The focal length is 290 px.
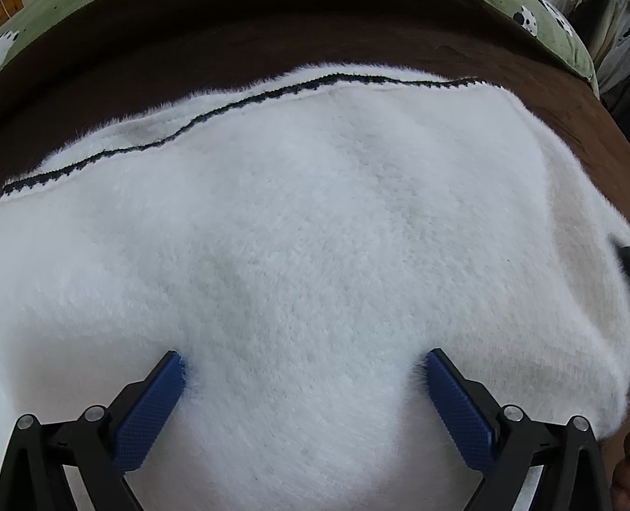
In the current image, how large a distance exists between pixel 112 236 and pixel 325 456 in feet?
0.46

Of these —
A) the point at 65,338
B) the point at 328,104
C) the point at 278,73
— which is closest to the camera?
the point at 65,338

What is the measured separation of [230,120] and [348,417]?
165mm

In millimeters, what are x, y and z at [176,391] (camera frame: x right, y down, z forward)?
(-53, 52, 93)

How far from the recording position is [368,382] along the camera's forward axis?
0.354ft

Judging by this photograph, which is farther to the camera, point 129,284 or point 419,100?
point 419,100

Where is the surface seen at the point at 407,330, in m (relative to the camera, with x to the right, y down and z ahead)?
(0.040, 0.032, 0.117)

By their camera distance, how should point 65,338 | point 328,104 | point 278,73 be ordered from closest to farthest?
1. point 65,338
2. point 328,104
3. point 278,73

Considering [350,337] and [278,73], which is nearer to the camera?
[350,337]

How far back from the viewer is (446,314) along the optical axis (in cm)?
12.0

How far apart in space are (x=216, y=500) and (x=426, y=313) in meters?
0.12

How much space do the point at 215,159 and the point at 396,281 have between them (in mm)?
108

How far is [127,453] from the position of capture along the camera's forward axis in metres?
0.05

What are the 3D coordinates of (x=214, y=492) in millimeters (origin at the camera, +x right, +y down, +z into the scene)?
(-40, 95, 82)

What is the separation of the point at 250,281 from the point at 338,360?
48mm

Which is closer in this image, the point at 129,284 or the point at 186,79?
the point at 129,284

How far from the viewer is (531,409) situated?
0.337 feet

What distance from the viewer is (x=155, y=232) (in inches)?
4.71

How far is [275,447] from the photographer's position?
0.09m

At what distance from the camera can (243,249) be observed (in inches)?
4.66

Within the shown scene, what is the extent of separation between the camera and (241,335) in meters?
0.11

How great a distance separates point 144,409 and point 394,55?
31.3 centimetres

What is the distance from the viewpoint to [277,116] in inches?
6.01
